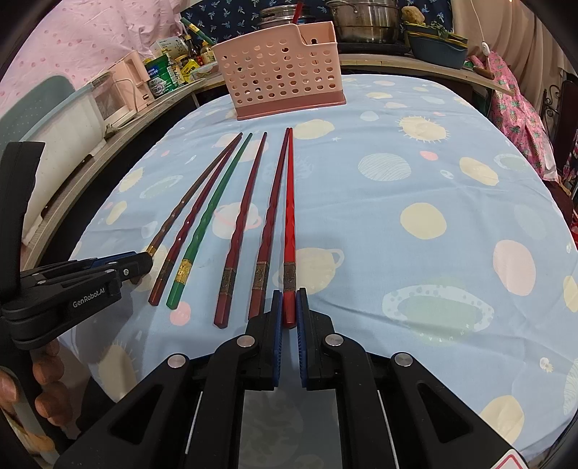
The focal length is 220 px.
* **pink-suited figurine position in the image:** pink-suited figurine not found
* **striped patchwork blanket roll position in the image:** no striped patchwork blanket roll in view
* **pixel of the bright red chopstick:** [289, 224]
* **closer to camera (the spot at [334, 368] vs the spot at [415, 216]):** the spot at [334, 368]
